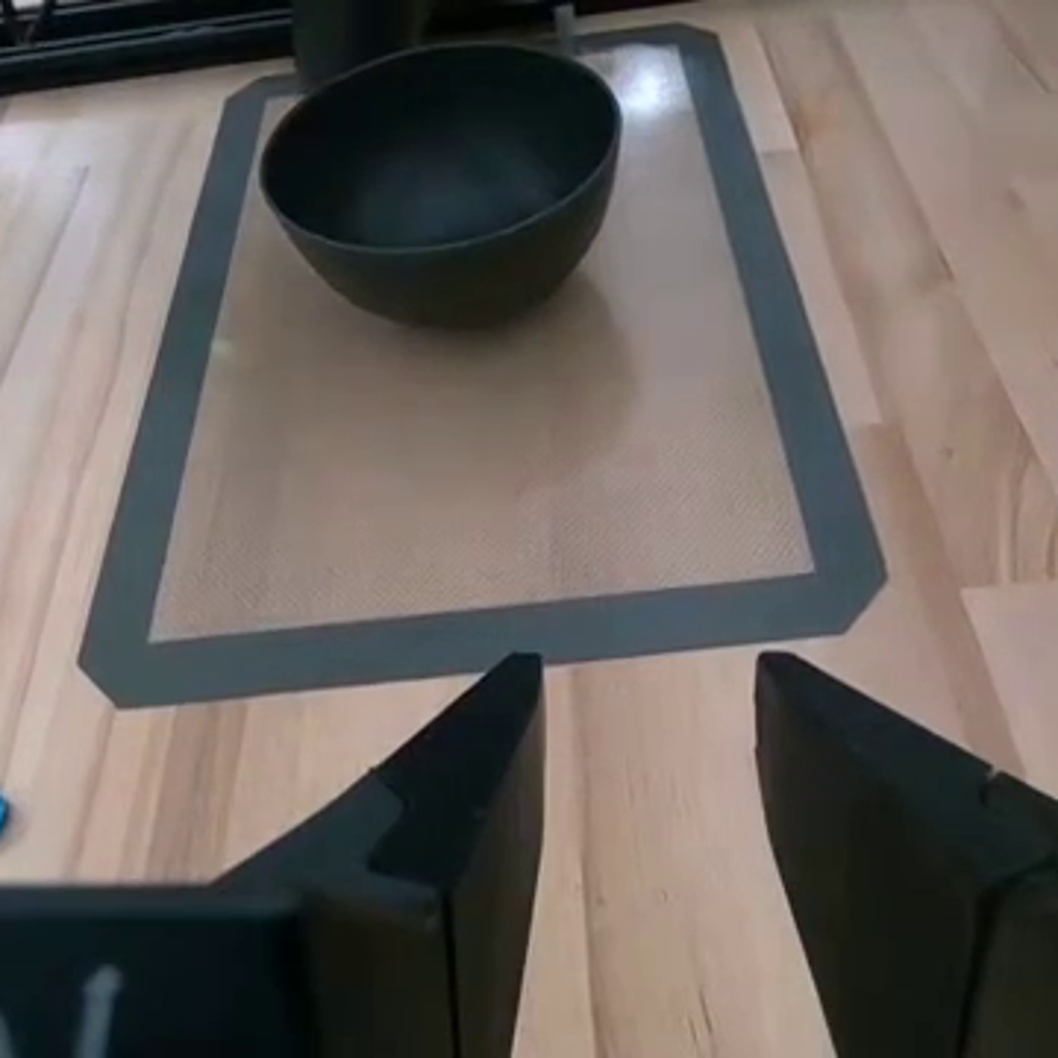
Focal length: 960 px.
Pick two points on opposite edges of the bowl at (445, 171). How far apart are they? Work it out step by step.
Real size ≈ 14.1 cm
Opposite edges: (260, 185), (612, 185)
Size in the image = 612 − 260 = 352 px
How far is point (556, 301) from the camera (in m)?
0.436
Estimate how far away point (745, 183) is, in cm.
47.5
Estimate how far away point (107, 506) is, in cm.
39.2
